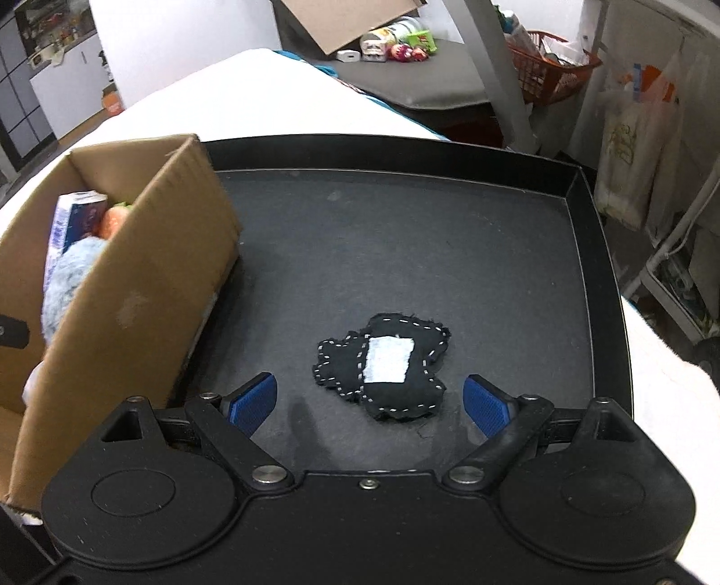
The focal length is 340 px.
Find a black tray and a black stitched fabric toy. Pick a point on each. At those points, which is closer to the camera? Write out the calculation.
Black tray: pixel (590, 288), depth ~ 17.5 cm
Black stitched fabric toy: pixel (383, 367), depth ~ 14.8 cm
Depths: 14.8 < 17.5
Answer: black stitched fabric toy
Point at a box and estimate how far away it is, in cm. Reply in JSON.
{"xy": [131, 288], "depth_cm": 11.2}
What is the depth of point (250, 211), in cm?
23.1
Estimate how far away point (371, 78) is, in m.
0.432
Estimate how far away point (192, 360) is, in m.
0.171
